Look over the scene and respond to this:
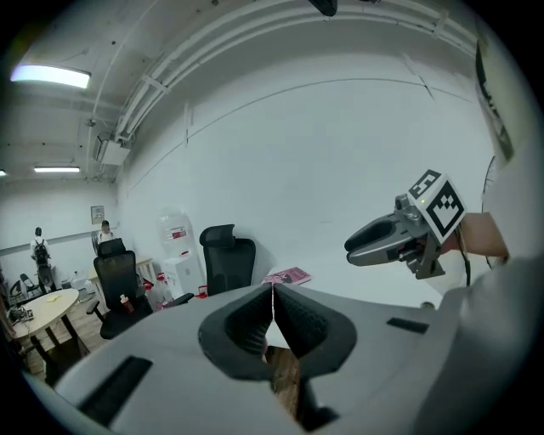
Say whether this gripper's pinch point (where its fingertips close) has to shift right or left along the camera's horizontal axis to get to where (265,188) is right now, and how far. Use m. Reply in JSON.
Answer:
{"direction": "left", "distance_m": 0.058}

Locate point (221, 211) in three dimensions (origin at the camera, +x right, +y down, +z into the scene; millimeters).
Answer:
(-454, -62, 1102)

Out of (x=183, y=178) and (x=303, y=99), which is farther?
(x=183, y=178)

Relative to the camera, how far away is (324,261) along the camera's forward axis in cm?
84.9

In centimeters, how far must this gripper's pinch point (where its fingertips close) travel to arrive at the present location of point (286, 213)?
81.2

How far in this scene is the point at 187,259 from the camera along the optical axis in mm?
1147

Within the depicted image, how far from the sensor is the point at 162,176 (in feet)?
4.638

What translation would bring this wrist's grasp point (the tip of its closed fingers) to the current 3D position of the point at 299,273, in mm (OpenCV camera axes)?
(160, 286, 634)

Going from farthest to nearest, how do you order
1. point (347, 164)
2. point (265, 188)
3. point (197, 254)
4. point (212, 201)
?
1. point (197, 254)
2. point (212, 201)
3. point (265, 188)
4. point (347, 164)

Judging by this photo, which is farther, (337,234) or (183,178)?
(183,178)

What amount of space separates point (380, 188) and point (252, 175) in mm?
925

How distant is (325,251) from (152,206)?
2401mm

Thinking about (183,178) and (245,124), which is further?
(183,178)

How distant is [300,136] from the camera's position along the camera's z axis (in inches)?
32.33

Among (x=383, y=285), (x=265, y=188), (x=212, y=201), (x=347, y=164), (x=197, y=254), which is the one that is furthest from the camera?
(x=197, y=254)

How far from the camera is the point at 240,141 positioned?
0.976 metres

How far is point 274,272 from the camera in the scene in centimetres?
85.4

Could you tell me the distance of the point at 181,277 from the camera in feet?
3.400

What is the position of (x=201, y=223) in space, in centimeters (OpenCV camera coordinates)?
(-72.5, 5.9, 120.9)

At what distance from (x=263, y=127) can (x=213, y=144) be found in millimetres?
516

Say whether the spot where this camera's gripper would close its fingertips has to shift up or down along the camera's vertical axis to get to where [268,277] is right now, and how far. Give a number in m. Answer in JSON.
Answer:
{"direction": "down", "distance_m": 0.314}

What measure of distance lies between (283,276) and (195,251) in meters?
1.075

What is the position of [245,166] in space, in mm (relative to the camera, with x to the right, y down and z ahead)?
(-218, -422, 984)

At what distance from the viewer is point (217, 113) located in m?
1.037

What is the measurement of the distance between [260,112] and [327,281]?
1.346m

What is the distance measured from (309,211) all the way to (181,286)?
4.431 feet

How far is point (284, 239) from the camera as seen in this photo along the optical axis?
0.935 metres
